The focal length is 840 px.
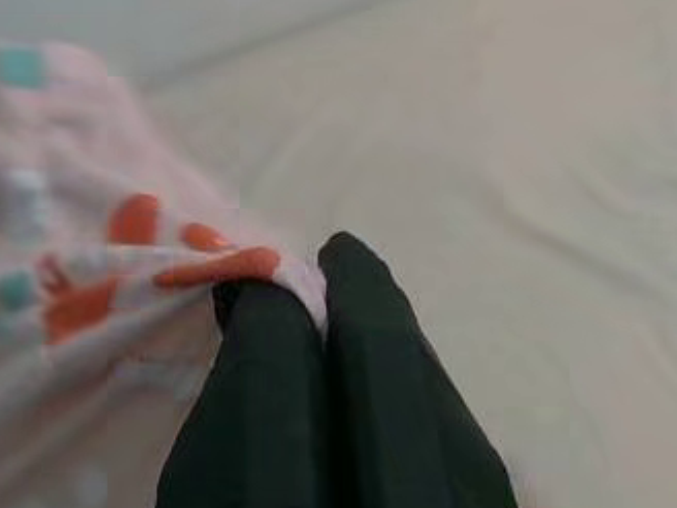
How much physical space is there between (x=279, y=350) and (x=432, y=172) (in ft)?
2.569

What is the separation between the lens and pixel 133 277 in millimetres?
102

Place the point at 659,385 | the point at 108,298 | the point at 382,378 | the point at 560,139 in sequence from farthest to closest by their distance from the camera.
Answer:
the point at 560,139 → the point at 659,385 → the point at 108,298 → the point at 382,378

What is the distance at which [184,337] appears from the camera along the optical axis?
0.349ft

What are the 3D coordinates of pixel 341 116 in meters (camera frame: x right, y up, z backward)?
(0.002, 0.152, -0.928)

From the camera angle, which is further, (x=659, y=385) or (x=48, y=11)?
(x=48, y=11)

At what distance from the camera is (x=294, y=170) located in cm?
86.8

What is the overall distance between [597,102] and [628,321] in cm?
30.7

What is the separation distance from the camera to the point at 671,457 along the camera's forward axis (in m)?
0.613

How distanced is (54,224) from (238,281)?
0.181ft

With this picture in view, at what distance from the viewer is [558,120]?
893mm

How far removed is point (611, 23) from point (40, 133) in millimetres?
994

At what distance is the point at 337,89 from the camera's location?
966mm

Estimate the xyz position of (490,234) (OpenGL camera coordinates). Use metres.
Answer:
(0.135, 0.019, -0.779)

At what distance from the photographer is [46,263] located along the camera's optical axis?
12.3 centimetres

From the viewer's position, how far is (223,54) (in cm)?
103.9

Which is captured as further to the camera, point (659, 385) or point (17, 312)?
point (659, 385)

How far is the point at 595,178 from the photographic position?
0.825 m

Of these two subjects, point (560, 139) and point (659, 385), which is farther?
point (560, 139)

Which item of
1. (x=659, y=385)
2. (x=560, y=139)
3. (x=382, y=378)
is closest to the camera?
(x=382, y=378)

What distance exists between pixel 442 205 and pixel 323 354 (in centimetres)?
73.9

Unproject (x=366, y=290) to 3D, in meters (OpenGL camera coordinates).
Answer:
(0.003, -0.004, -0.088)

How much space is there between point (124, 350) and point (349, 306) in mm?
37
